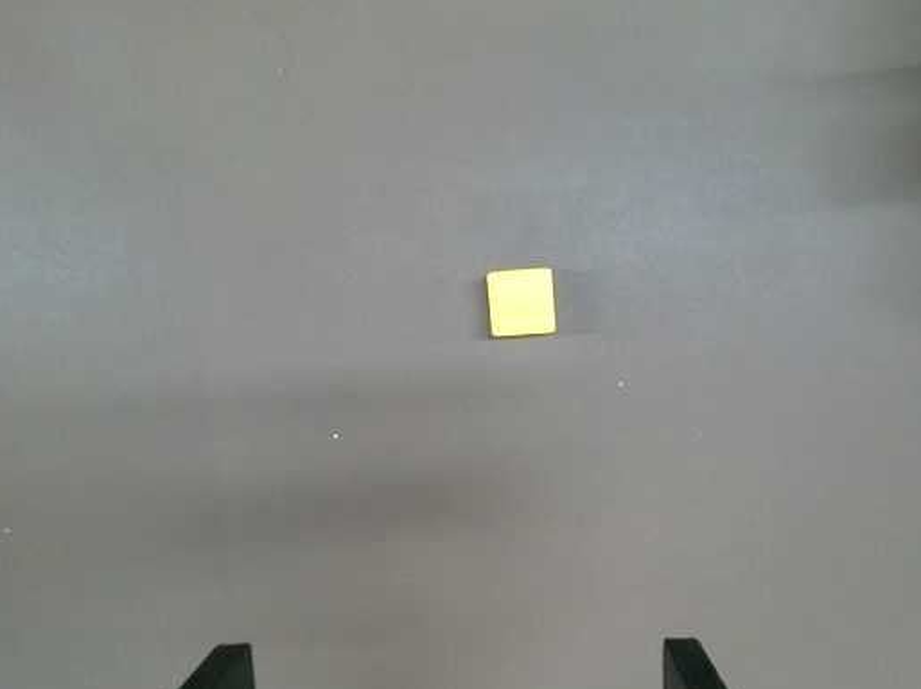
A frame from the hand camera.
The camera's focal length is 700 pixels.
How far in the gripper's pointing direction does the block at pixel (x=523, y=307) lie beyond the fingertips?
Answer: roughly 38.0 cm
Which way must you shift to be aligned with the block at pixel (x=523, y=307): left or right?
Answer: right
